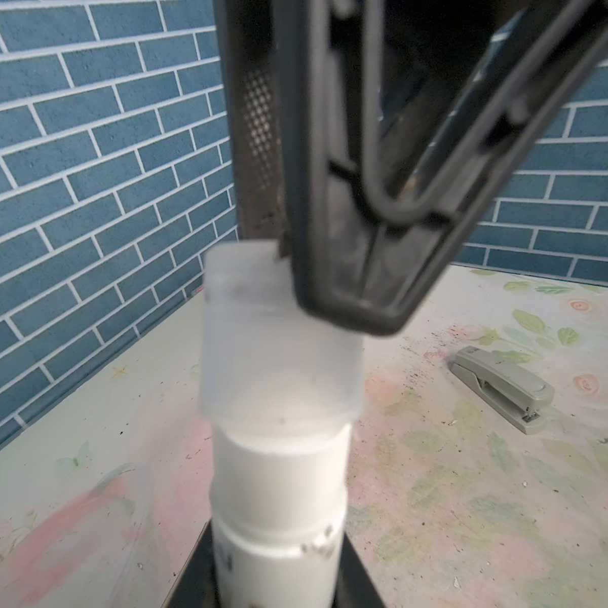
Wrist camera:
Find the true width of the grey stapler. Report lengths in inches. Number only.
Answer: 2.0
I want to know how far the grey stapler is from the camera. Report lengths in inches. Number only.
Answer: 14.2
